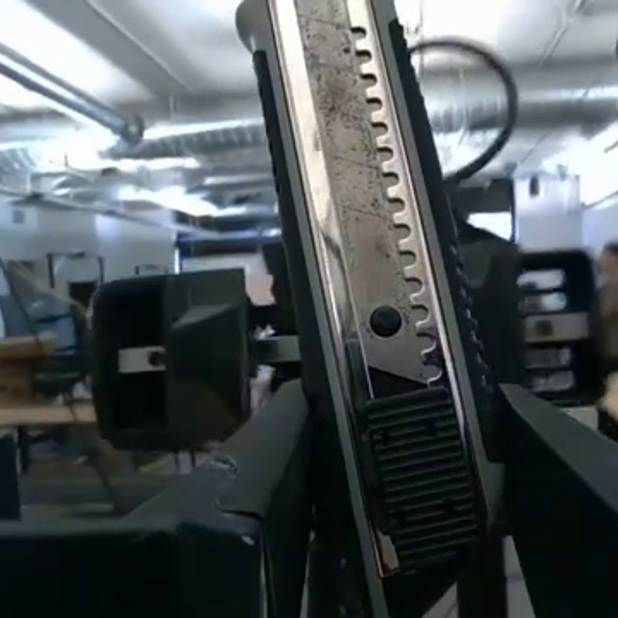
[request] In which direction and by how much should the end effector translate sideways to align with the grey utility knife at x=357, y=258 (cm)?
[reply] Left: 1.1 cm.
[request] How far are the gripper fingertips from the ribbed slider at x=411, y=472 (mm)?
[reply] 19 mm.
